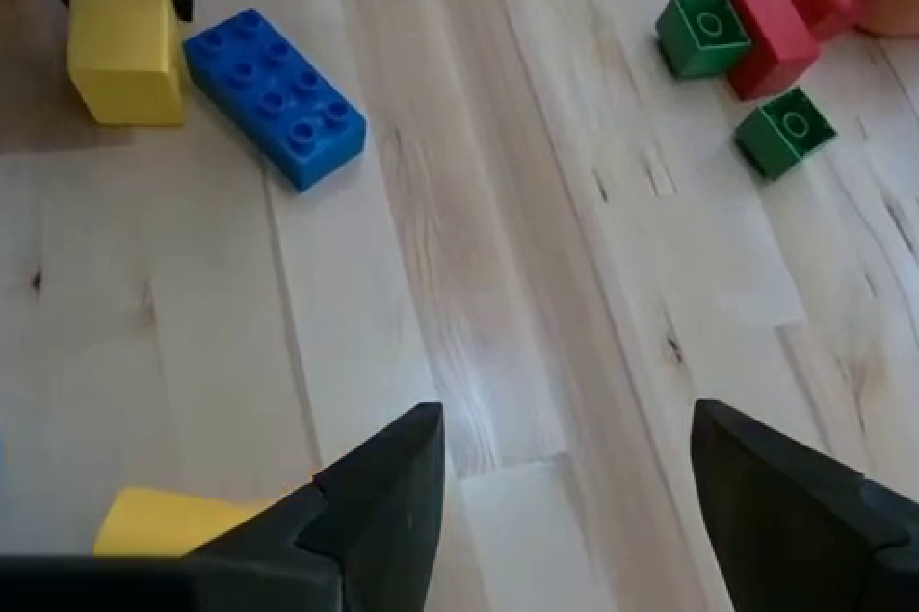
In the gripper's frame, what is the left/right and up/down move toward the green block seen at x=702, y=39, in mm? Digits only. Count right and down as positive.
83, -79

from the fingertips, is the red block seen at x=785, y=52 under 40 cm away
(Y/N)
Y

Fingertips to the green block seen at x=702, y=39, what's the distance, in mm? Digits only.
259

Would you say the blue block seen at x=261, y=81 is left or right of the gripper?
left

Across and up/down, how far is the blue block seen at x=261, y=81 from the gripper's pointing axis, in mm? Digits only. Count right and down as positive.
-101, -59

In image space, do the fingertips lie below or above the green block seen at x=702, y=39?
below

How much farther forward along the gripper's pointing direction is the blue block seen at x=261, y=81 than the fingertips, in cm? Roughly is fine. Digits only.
15

